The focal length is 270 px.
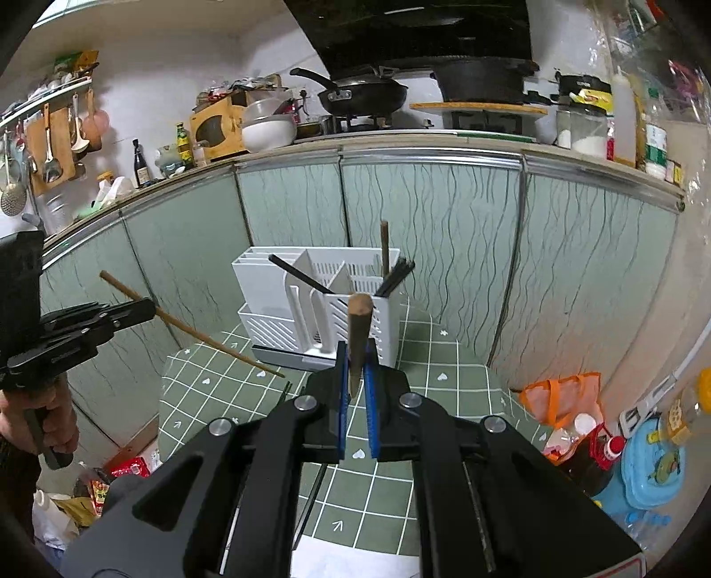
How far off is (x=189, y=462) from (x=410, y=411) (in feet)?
0.216

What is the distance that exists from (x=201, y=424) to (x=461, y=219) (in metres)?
0.656

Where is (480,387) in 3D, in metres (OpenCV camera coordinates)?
(0.194, 0.156, 0.363)

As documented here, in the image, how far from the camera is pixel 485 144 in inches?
18.31

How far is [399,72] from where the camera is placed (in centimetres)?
90.8

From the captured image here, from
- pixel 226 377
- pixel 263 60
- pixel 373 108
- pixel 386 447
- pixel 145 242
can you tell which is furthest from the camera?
pixel 263 60

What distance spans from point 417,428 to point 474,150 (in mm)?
576

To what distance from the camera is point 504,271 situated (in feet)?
1.904

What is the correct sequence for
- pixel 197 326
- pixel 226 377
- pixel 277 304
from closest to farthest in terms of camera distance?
pixel 277 304 < pixel 226 377 < pixel 197 326

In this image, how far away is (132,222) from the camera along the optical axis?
23.07 inches

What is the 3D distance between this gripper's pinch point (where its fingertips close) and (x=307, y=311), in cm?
24.0

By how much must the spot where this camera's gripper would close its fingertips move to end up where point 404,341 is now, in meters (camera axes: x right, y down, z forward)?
(0.091, 0.065, 0.342)

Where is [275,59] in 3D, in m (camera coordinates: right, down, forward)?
(-0.434, -1.270, 1.106)

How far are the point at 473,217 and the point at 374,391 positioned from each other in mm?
576

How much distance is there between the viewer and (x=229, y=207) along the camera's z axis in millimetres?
899

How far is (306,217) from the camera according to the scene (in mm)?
811

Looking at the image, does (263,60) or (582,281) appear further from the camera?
(263,60)

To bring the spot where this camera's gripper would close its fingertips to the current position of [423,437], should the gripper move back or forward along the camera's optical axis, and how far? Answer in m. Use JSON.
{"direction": "back", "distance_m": 0.066}

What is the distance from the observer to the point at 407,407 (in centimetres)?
7.7

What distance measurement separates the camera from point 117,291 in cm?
57.5

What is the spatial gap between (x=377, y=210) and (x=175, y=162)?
3.544 ft

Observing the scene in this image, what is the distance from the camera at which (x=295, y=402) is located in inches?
3.11

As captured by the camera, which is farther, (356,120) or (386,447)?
(356,120)

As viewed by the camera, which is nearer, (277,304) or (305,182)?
(277,304)

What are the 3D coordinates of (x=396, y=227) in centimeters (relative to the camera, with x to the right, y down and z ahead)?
(11.2, -14.5, 68.0)

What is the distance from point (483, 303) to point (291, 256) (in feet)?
1.675

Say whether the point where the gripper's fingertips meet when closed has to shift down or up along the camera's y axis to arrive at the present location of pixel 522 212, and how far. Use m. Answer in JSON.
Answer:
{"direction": "up", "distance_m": 0.188}
